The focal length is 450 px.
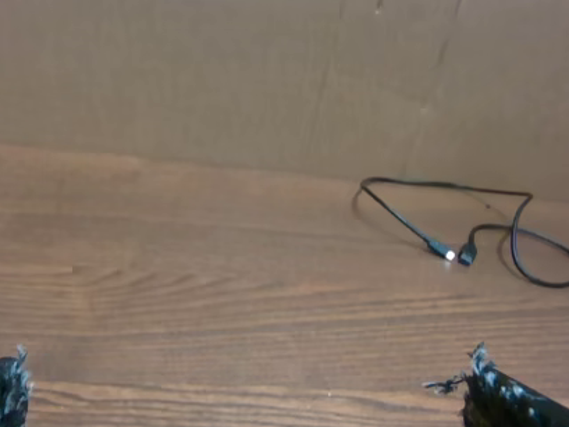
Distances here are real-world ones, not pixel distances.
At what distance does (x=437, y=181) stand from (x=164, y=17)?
439 mm

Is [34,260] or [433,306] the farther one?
[433,306]

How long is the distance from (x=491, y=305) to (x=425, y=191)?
9.98 inches

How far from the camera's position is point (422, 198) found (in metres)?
0.644

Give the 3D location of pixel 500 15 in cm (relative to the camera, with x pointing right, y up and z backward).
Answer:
(26.7, 24.6, -58.7)

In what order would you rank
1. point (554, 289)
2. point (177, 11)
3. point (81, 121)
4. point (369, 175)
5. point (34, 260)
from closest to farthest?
point (34, 260), point (554, 289), point (177, 11), point (81, 121), point (369, 175)

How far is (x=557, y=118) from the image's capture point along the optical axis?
665mm

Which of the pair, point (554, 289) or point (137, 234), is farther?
point (554, 289)

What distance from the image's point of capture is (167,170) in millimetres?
576

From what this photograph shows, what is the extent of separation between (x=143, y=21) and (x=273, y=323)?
0.388m

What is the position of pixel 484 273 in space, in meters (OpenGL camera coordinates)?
(0.212, -0.064, -0.494)

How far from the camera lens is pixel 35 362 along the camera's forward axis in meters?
0.284

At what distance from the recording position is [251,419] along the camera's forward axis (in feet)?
0.918

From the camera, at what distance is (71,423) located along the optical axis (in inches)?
9.91

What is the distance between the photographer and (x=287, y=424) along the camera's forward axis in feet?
0.925

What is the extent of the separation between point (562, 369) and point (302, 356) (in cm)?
22.0

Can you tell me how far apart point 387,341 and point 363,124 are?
343mm

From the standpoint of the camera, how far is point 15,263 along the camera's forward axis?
0.364 meters

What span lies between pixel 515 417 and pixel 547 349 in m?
0.378

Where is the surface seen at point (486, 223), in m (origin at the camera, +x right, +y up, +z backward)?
(0.261, -0.013, -0.607)

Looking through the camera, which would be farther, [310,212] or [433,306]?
[310,212]

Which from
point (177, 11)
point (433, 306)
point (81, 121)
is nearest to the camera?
point (433, 306)

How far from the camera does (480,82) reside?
24.57 inches
